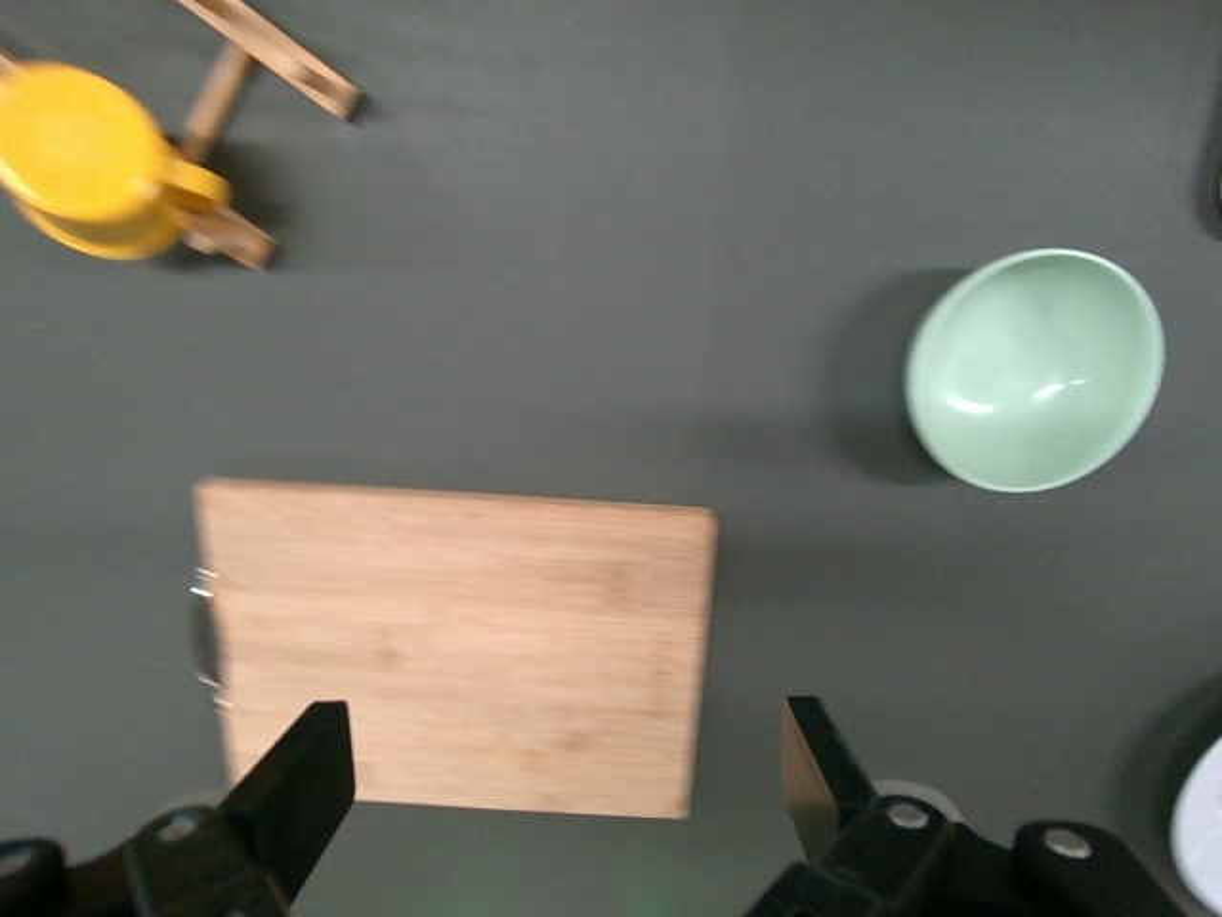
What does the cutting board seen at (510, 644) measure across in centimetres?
33.4 centimetres
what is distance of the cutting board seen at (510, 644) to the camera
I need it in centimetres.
50.1 centimetres
